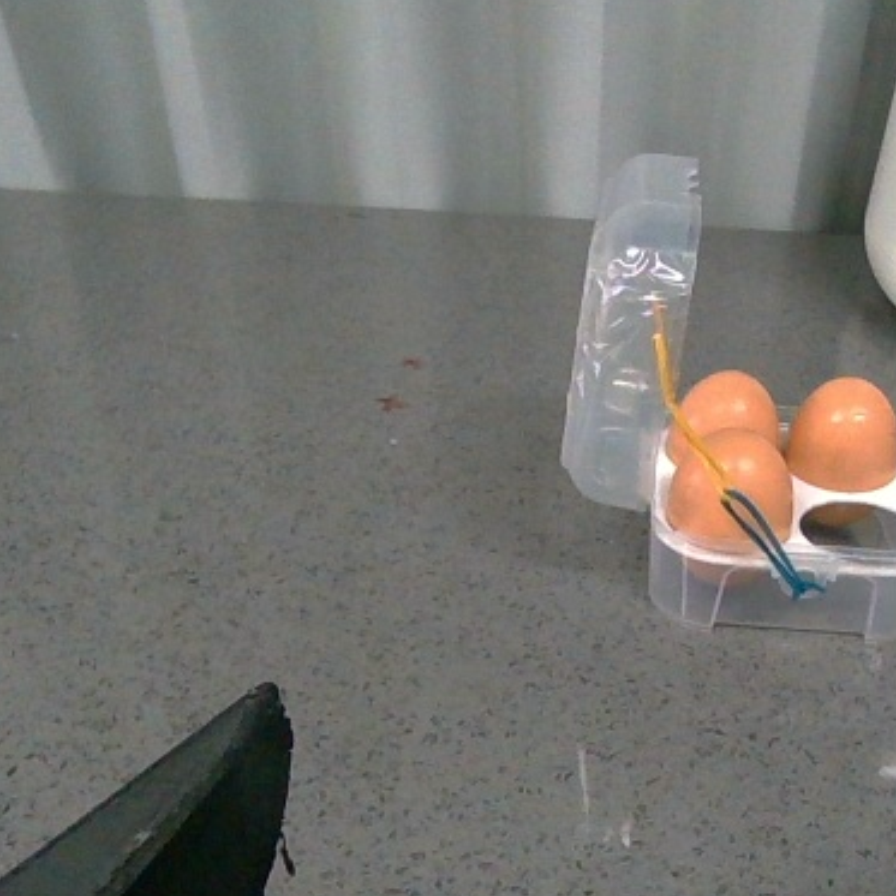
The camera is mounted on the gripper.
The lateral shift required before the jaws line up with the egg at [844, 438] is 8.1 cm right.
For the fingertips to be even with the egg at [844, 438], the arm must advance 23.3 cm.
